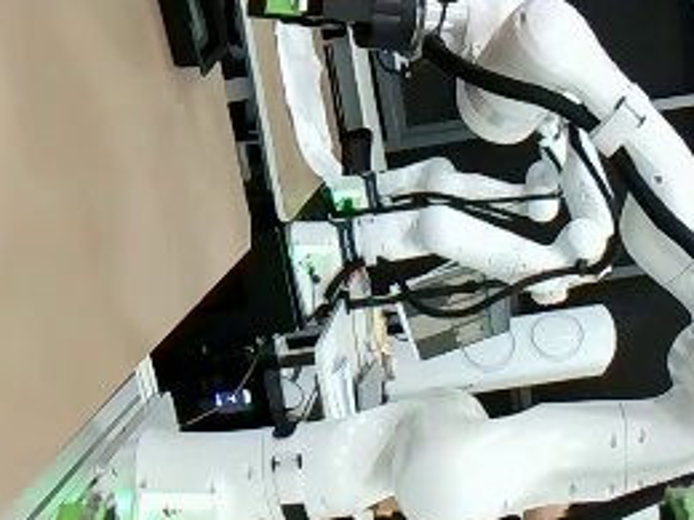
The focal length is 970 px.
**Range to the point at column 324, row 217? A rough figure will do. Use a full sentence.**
Measured from the camera, the point at column 324, row 217 is 252 cm away.

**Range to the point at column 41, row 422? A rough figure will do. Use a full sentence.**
Measured from the camera, the point at column 41, row 422 is 54 cm away.

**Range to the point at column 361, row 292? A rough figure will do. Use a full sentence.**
Measured from the camera, the point at column 361, row 292 is 258 cm away.

